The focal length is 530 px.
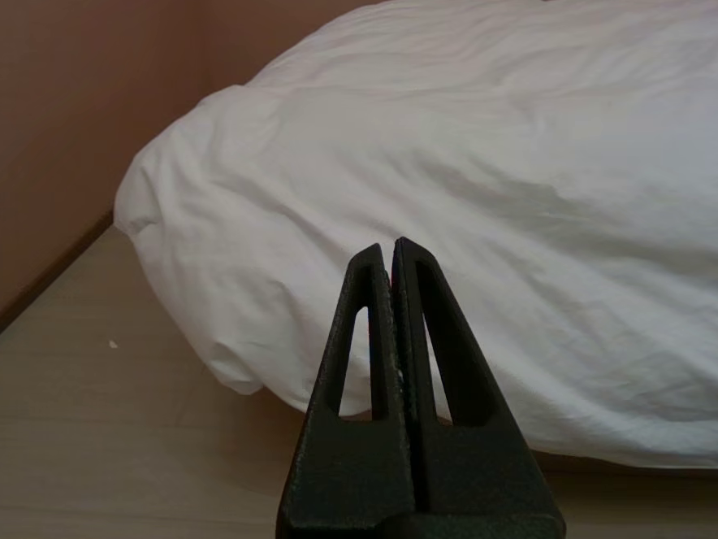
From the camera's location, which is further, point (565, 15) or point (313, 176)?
point (565, 15)

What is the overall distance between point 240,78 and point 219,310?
96.20 inches

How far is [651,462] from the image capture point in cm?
59.3

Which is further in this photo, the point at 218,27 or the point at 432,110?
the point at 218,27

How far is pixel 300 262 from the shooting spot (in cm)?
55.3

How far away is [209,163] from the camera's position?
2.054ft

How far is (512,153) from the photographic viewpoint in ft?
1.925

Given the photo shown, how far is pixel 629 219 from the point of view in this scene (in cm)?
56.4

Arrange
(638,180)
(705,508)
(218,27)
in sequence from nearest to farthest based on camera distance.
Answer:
(638,180), (705,508), (218,27)

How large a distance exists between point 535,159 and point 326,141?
23.4 centimetres

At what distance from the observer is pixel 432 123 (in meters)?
0.615

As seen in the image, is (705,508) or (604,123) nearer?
(604,123)

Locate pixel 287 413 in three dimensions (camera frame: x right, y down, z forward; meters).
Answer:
(-0.138, 0.276, 1.007)

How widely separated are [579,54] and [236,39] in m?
2.171

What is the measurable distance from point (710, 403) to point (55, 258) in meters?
1.539

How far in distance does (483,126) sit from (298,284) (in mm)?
282

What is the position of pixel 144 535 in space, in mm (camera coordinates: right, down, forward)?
(-332, 411, 795)

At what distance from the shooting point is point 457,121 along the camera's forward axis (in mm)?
623

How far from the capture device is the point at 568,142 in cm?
59.2

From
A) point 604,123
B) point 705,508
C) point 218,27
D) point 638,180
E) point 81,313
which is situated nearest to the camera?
point 638,180

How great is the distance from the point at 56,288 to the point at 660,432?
4.733 ft

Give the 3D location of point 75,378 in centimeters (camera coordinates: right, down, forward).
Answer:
(-60.7, 23.3, 110.8)

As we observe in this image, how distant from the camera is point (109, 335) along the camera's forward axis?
123.7 centimetres
